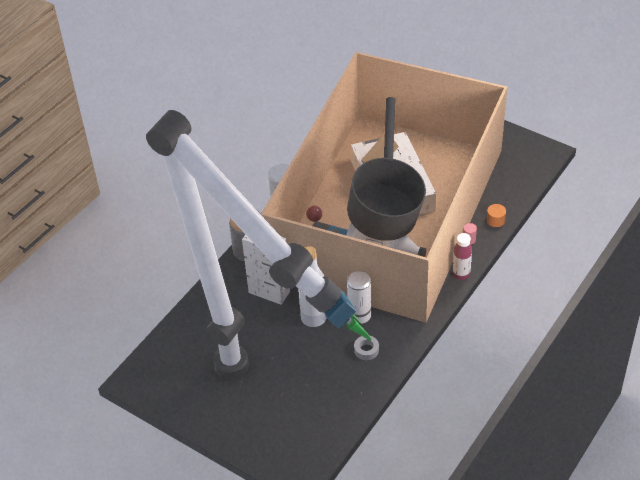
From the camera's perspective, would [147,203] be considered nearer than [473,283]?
No

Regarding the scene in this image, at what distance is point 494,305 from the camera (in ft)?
13.469

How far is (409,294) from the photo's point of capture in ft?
9.360

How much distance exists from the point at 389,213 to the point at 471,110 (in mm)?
441

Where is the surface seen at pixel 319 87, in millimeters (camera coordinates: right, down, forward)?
(-2, -586, 4843)

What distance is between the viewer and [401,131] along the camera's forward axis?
332.5 centimetres

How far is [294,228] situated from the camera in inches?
111.84

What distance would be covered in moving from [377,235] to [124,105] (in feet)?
7.211

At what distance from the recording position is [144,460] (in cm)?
376.8

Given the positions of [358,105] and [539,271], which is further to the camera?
[539,271]

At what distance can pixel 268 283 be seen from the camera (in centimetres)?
291.8

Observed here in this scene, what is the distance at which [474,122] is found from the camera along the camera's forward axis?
3223 mm

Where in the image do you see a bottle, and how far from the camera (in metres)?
[462,257], 2.925 metres

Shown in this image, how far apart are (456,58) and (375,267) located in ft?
7.444

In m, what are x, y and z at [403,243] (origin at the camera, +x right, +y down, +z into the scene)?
(0.191, 0.008, 2.887)

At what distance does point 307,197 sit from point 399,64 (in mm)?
411

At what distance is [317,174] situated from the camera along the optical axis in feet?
10.363

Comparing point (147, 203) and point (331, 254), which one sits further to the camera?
point (147, 203)
